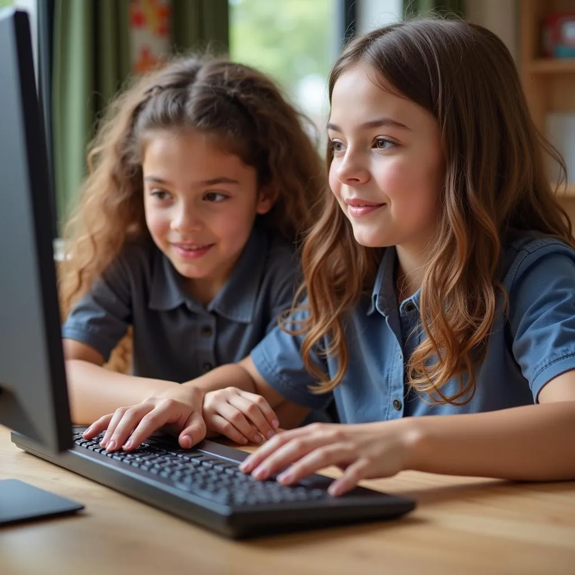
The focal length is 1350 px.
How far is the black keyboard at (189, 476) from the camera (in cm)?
95.5
